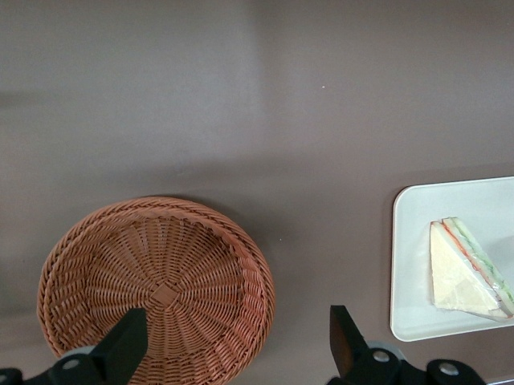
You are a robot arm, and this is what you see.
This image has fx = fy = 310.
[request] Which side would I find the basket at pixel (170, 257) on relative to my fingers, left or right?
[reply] left
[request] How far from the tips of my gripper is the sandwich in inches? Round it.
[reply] 17 inches
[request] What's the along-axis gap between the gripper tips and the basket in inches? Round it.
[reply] 10 inches
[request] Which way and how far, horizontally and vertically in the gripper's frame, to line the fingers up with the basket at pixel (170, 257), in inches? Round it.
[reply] 4 inches left and 3 inches down
